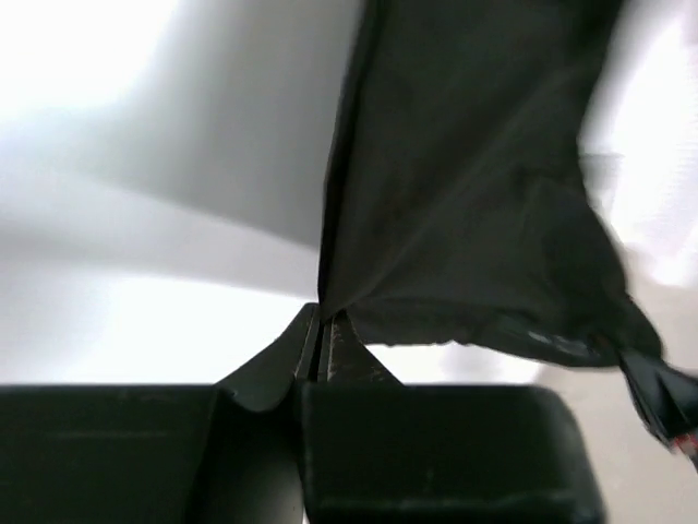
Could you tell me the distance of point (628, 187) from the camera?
2.218 feet

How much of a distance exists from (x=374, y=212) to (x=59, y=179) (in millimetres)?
230

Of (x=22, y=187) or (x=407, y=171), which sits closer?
(x=22, y=187)

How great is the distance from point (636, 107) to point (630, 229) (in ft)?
0.826

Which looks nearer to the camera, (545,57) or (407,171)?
(407,171)

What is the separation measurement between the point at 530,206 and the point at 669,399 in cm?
23.5

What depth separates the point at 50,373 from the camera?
295 millimetres

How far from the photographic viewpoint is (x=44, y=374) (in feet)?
0.962

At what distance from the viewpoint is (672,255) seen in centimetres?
75.1

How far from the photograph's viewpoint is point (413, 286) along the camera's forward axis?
436 millimetres

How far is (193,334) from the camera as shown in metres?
0.348

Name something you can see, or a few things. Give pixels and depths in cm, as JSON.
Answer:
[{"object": "fabric", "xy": [468, 186], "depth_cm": 42.5}]

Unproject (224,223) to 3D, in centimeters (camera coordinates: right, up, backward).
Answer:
(-8.7, 3.2, -32.0)

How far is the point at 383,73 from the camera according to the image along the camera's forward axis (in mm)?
331

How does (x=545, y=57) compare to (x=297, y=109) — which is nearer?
(x=297, y=109)

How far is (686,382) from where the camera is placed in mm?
403

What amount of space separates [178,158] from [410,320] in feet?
0.916

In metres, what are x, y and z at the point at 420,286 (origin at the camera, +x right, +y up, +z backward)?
(0.082, -0.021, -0.441)
